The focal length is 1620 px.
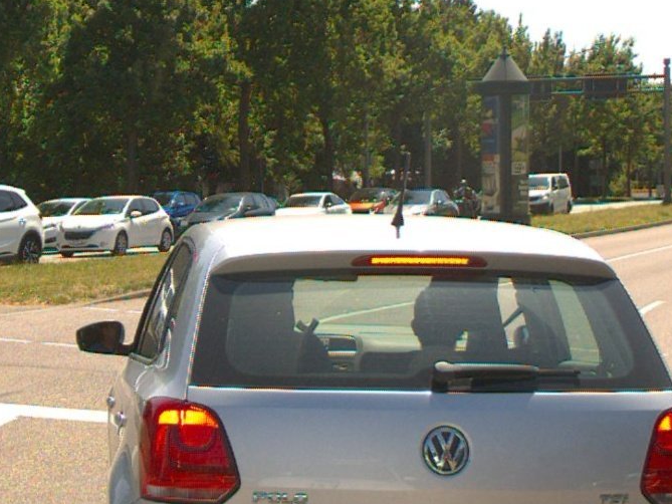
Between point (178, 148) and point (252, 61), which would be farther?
point (178, 148)

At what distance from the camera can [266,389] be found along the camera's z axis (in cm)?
400

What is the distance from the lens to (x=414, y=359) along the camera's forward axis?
4.26 metres

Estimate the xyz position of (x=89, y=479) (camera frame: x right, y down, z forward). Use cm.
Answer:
(-134, 119, 883)

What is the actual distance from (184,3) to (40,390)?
4209 cm

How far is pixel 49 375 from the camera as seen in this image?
13.5 m

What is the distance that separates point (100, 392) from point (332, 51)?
173ft

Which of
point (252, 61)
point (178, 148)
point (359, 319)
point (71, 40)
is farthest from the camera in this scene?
point (178, 148)

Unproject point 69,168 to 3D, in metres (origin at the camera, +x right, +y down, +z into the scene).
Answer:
(-10.10, -3.04, 61.04)

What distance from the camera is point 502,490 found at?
401 centimetres

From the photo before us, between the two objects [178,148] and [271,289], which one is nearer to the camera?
[271,289]

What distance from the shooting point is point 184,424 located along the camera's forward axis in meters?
4.50

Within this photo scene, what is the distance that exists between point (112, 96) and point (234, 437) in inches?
1958

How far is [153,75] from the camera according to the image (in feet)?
181

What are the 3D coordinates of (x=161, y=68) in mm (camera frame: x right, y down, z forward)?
(-6988, -6986, 64417)

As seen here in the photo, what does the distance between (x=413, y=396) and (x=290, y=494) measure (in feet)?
1.24

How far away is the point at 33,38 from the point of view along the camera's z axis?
46.6 metres

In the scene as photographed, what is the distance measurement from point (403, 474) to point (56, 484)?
5047 millimetres

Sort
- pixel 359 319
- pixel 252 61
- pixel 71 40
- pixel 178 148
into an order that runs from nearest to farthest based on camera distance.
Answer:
pixel 359 319 → pixel 71 40 → pixel 252 61 → pixel 178 148

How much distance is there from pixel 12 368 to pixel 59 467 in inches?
194

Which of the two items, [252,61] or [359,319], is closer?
[359,319]

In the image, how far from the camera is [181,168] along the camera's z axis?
236ft

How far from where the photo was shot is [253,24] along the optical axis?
60131mm
